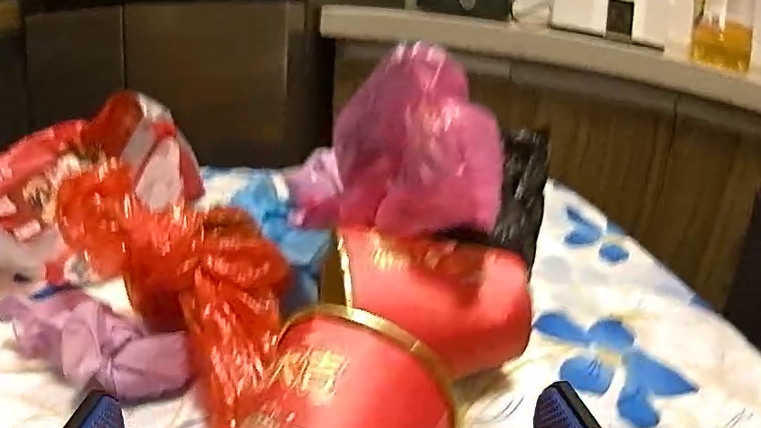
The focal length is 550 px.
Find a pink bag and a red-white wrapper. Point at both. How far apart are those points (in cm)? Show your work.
Pink bag: at (417, 142), depth ≈ 22.1 cm
Red-white wrapper: at (26, 195), depth ≈ 29.9 cm
Gap in the image plane ≈ 22.1 cm
Depth gap = 29.9 − 22.1 = 7.8 cm
Straight-line distance = √(gap in the image plane² + depth gap²) = √(22.1² + 7.8²) = 23.4 cm
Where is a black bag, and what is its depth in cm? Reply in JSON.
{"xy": [521, 186], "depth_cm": 28.9}
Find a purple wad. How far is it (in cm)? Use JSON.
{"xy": [101, 340], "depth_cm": 20.6}
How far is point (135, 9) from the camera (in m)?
0.934
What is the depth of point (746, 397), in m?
0.237
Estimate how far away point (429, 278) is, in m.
0.224
